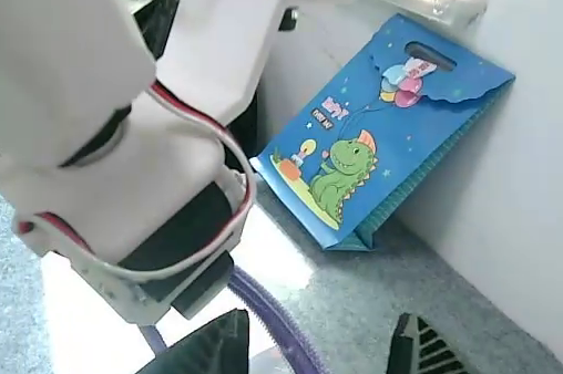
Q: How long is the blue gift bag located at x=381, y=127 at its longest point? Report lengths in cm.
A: 24.6 cm
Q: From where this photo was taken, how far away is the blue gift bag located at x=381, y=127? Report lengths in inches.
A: 20.9 in
